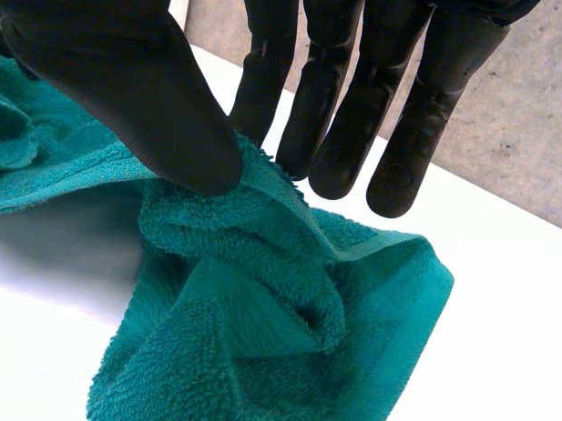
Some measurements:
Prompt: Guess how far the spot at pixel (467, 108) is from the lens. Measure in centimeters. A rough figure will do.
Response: Approx. 59 cm

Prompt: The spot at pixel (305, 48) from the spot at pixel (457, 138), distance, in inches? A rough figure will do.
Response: Approx. 14 in

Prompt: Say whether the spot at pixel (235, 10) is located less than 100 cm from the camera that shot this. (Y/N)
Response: Y

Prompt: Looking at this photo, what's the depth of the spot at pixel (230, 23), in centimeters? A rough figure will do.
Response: Approx. 83 cm

